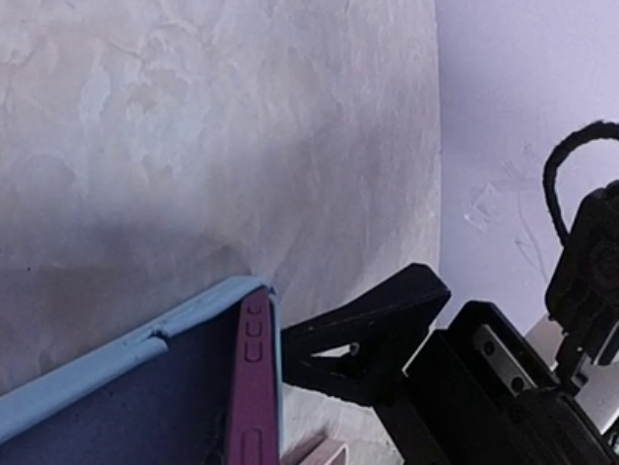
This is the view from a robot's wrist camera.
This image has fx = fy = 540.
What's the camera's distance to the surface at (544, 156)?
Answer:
596 mm
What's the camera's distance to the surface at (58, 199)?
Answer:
97 mm
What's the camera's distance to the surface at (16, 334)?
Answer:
88 mm
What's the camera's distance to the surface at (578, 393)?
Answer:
180 mm
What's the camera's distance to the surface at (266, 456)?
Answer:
88 mm
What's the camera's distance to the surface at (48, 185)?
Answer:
94 mm
